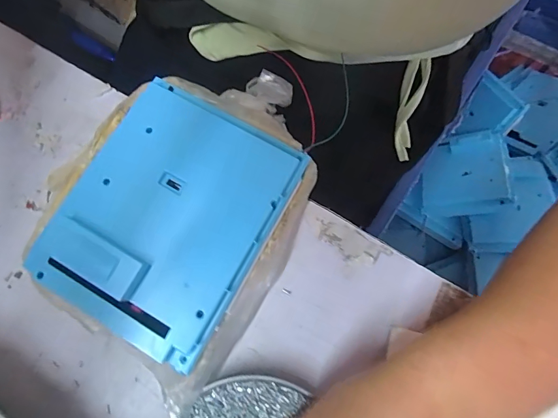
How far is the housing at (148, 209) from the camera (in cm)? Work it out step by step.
Opposite edges: (227, 112), (101, 324)
True span ≈ 16.1 cm
Apparent span = √((227 − 101)² + (324 − 112)²) = 247 px
Focal length ≈ 380 px
Depth = focal length × true span / apparent span = 380 × 16.1 / 247 = 24.8 cm
